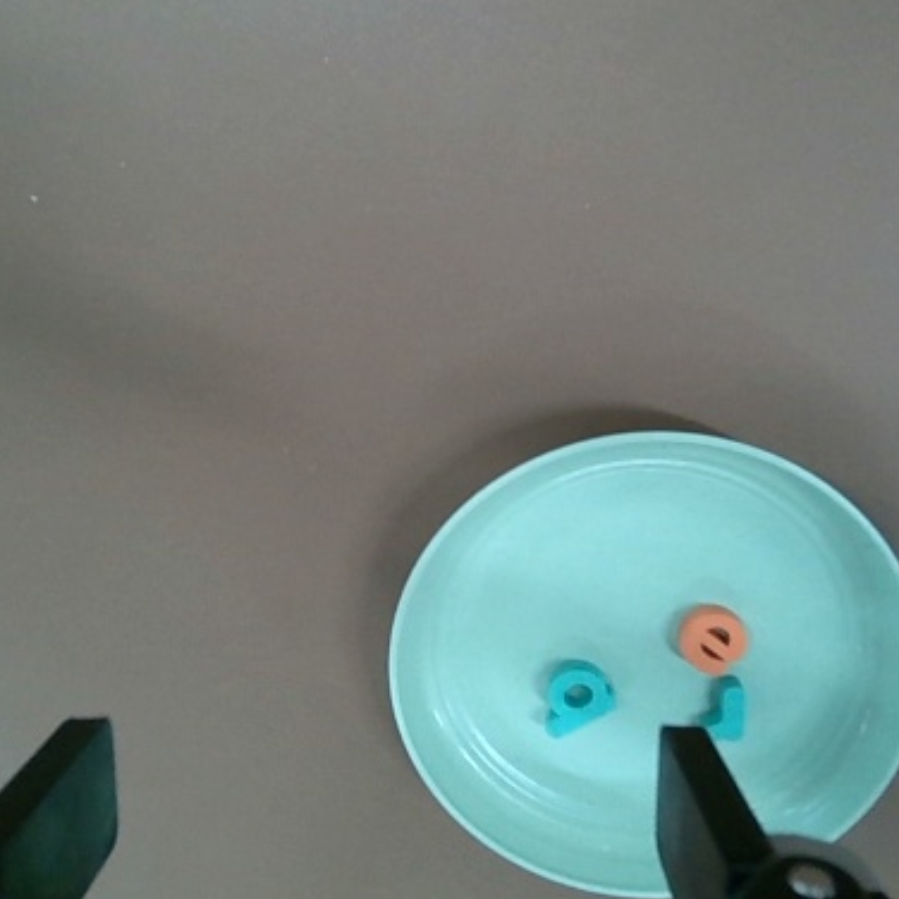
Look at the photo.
Follow the gripper's pointing line: does it get within 20 mm of the green plate at (474, 596)?
No

depth from camera for the green plate at (474, 596)
364 mm

